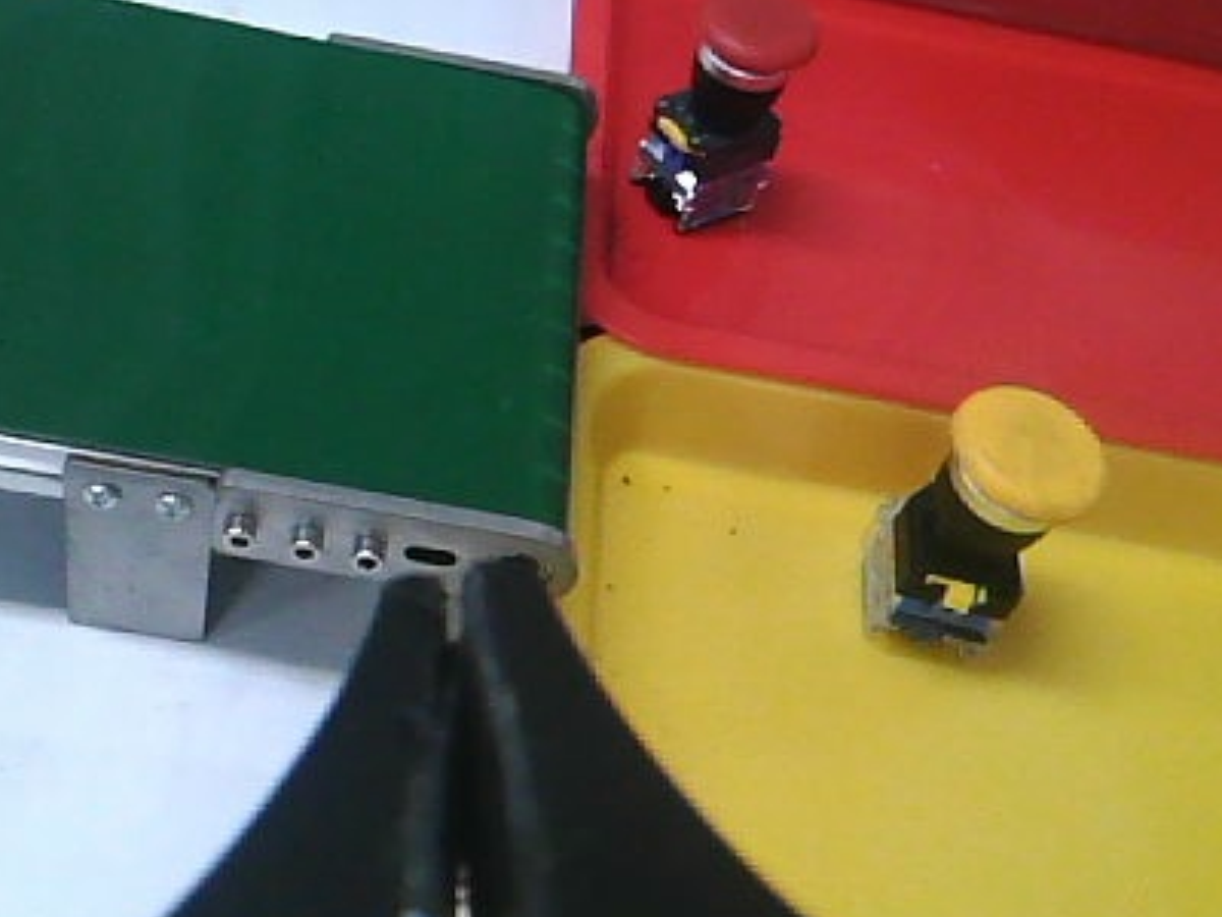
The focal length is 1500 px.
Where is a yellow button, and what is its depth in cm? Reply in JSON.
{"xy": [1024, 450], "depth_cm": 35.9}
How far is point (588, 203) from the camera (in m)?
0.45
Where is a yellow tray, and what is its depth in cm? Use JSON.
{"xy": [1147, 820], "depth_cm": 38.3}
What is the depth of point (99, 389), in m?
0.34
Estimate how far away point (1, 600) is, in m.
0.38
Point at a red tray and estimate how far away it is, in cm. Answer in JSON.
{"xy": [1131, 184], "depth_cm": 55.1}
